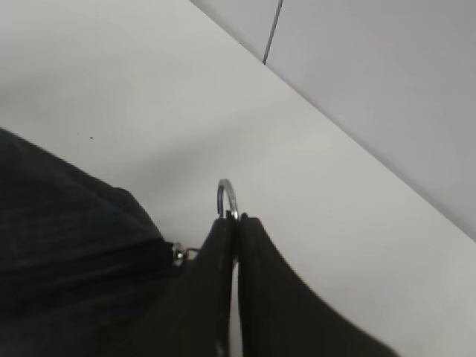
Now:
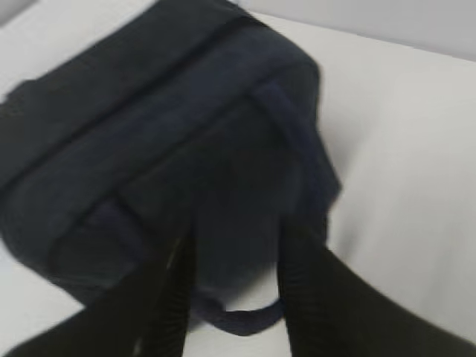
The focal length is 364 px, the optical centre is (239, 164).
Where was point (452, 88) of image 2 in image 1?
[438, 260]
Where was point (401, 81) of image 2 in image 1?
[387, 225]
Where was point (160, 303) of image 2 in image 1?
on the gripper
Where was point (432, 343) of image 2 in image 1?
on the gripper
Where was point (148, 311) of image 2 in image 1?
on the gripper
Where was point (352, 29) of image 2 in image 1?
[356, 135]
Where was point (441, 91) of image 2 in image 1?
[426, 258]
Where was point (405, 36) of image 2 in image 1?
[408, 172]
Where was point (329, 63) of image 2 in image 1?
[318, 165]
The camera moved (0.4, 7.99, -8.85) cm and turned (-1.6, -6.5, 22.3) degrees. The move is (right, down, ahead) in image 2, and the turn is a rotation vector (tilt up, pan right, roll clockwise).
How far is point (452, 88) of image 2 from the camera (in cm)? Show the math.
In image 1: (438, 260)
Lens distortion: small
Without the rotation = (438, 260) rotated by (1.6, 6.5, -22.3) degrees = (516, 160)
Shift in y = 160 − 88 = 72 px
Pixels from centre = 160 − 164 = -4 px
Depth = (focal length × move down − pixels from centre × move ahead) / shift = (364 × 7.99 − (-4) × (-8.85)) / 72 = (2908.36 − 35.4) / 72 = 2872.96 / 72 = 39.9 cm
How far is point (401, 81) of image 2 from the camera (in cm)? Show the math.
In image 1: (387, 225)
Lens distortion: small
Without the rotation = (387, 225) rotated by (1.6, 6.5, -22.3) degrees = (447, 146)
Shift in y = 146 − 81 = 65 px
Pixels from centre = 146 − 164 = -18 px
Depth = (focal length × move down − pixels from centre × move ahead) / shift = (364 × 7.99 − (-18) × (-8.85)) / 65 = (2908.36 − 159.3) / 65 = 2749.06 / 65 = 42.3 cm
